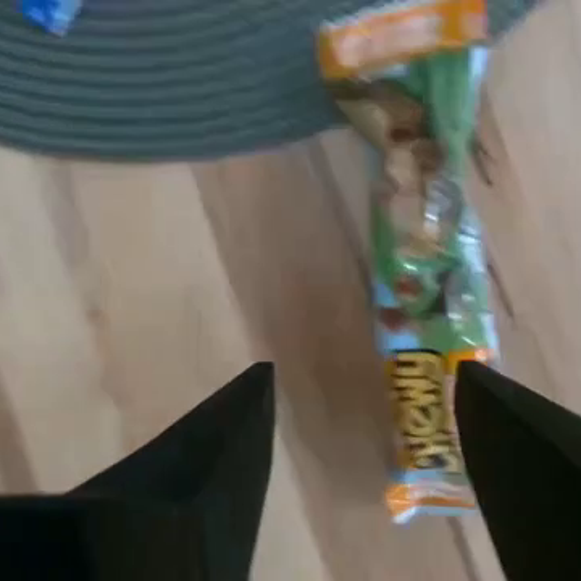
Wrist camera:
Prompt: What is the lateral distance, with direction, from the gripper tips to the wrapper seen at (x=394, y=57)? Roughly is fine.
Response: right: 1cm

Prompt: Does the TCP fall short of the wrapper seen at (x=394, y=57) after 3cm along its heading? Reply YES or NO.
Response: YES

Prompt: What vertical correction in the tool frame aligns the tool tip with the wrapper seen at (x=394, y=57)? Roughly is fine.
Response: up: 6cm

